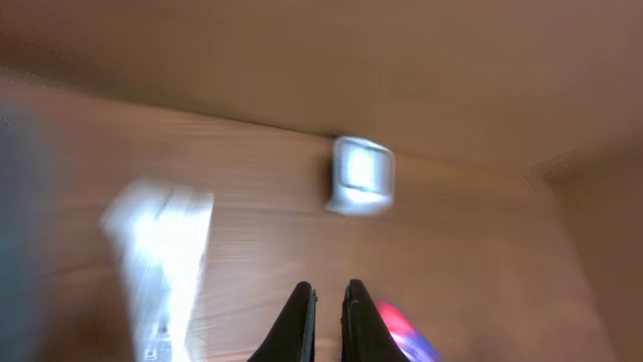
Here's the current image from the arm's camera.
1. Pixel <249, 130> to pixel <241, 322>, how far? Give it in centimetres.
32.9 cm
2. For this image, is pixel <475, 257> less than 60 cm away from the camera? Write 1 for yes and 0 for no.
0
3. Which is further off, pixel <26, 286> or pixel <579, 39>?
pixel <579, 39>
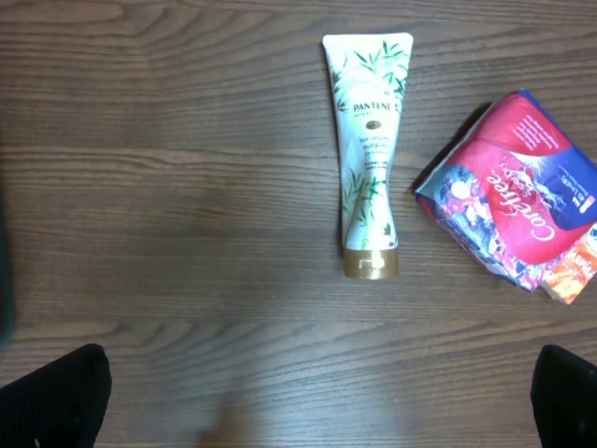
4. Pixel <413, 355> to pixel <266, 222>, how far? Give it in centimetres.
19.6 cm
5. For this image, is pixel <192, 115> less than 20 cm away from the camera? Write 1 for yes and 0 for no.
0
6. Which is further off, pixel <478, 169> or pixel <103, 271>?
pixel <103, 271>
